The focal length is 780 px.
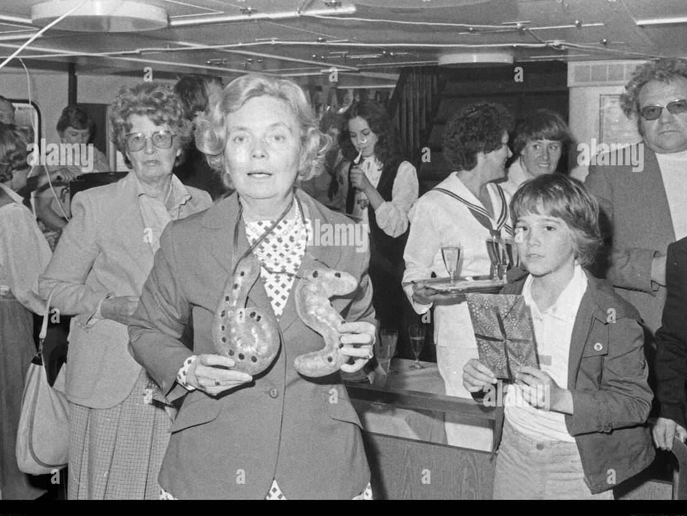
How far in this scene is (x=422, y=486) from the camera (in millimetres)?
2347

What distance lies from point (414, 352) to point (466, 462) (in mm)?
461

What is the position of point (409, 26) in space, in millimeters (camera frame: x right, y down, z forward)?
(279, -980, 3317)

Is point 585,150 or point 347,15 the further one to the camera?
point 585,150

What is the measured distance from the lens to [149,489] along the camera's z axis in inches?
80.1

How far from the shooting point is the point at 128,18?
109 inches

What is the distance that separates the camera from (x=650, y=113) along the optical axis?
246 centimetres

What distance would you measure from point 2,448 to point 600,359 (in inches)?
81.5

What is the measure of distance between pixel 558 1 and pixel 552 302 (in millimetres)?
1376

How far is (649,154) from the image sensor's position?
2.45 m

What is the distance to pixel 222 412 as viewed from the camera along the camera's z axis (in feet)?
4.94

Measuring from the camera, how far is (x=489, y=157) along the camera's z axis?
2.72m

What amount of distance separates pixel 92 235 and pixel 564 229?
3.94ft

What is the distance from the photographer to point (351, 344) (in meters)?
1.49

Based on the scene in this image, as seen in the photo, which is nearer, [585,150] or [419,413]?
[419,413]

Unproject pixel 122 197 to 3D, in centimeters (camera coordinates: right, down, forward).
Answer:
(-60, -16, 212)

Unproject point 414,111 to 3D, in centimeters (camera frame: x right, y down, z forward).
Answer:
(44, -91, 485)

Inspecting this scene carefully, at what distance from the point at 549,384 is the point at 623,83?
269cm

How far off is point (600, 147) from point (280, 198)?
8.79 ft

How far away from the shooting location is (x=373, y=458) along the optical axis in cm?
246
